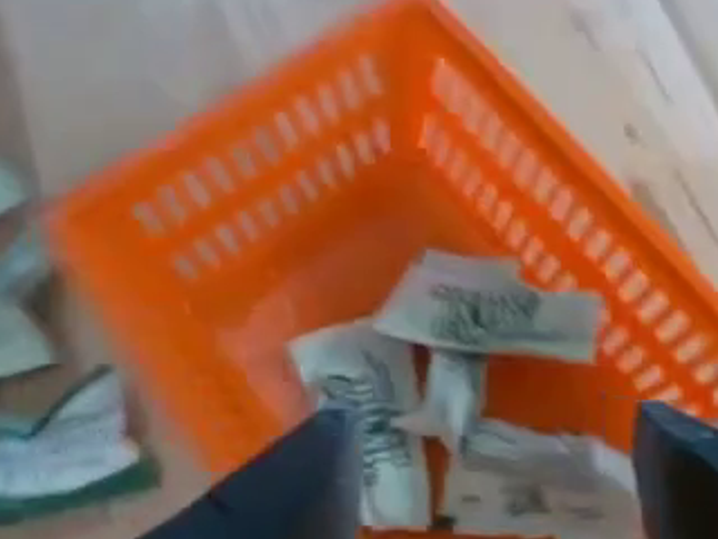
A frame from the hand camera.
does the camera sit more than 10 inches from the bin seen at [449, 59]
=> No
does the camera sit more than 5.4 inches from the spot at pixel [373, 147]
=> Yes
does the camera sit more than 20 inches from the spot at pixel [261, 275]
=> No
